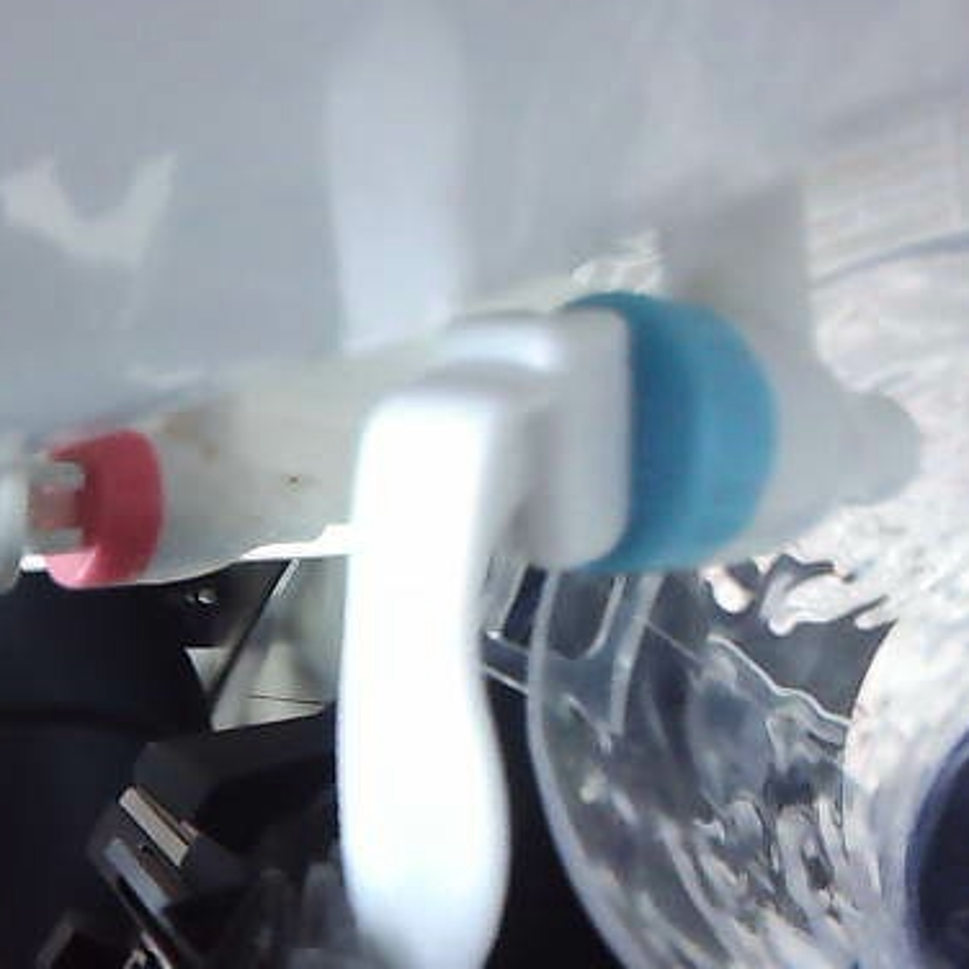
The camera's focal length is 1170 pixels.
What horizontal-and-vertical displacement aligns the gripper with the blue collar at (676, 434)?
right: 3cm / up: 3cm
side-to-side offset of the red-collared tap at (106, 508) from fingertips
left: 4cm
Shift needed to aim at the vertical switch at (426, 720), excluding any forward motion?
right: 1cm / up: 2cm
Report the distance the blue collar at (676, 434) lies ahead of the fingertips along the gripper's heading.
2cm
How far ahead along the tool axis is the red-collared tap at (106, 508) from the TCP?
8cm
